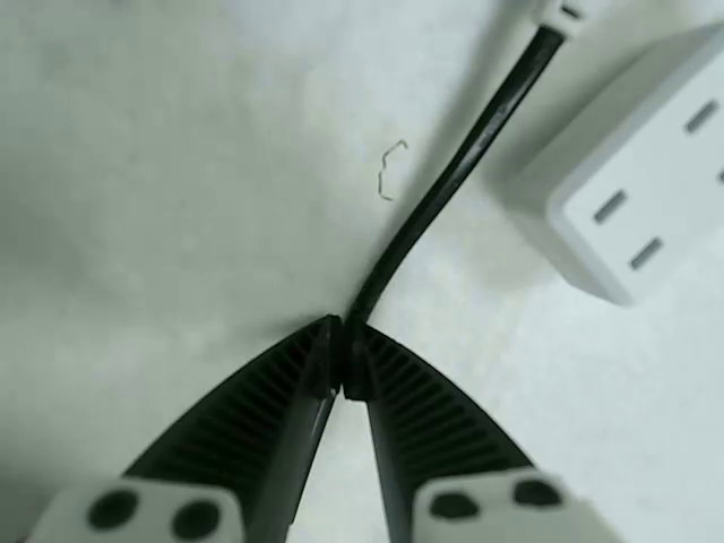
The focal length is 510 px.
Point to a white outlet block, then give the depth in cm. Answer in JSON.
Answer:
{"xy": [634, 203], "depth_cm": 8.6}

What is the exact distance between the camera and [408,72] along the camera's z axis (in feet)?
0.335

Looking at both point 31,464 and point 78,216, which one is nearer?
point 78,216

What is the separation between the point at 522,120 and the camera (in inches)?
4.19

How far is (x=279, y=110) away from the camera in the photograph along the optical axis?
104 mm

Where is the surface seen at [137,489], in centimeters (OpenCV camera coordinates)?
(-3.3, 3.0, 7.1)

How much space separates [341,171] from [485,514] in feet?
0.231

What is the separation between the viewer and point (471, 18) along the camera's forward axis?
0.099 meters

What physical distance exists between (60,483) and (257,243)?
0.284 feet

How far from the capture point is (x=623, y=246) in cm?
8.8

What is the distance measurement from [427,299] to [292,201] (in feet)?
0.126

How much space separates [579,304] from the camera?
12.3 cm

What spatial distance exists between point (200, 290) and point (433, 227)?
0.055 metres

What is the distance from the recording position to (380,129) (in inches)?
4.17

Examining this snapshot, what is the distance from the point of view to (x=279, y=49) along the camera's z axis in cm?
9.9

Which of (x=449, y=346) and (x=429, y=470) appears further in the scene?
(x=449, y=346)

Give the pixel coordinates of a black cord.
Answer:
(453, 169)

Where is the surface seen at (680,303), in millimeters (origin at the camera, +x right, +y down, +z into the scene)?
(75, 8, 125)
